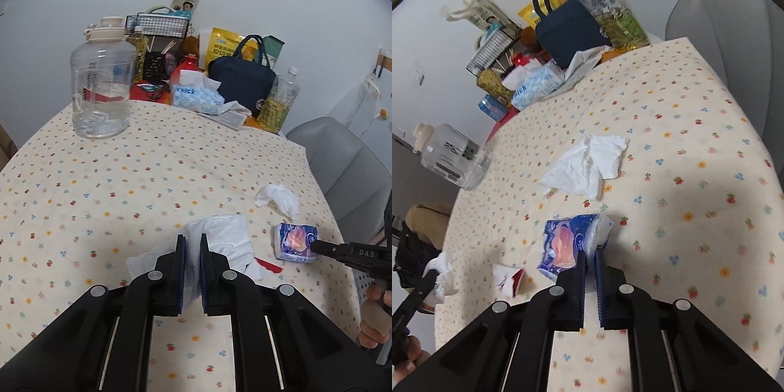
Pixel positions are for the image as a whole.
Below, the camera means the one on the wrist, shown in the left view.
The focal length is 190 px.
Measured from the camera, is the crumpled white tissue near 220,238 farther than the grey chair near 344,169? (Y/N)

N.

The spot at pixel 135,231 and the tissue box near 196,93: which is further from the camera?

tissue box near 196,93

Let me know the depth of the oil bottle near 279,102. Use cm. Leave out the unit.

47

Verify: the dark blue bag near 241,81 has smaller depth from the camera than the spot at pixel 84,57. (Y/N)

N.

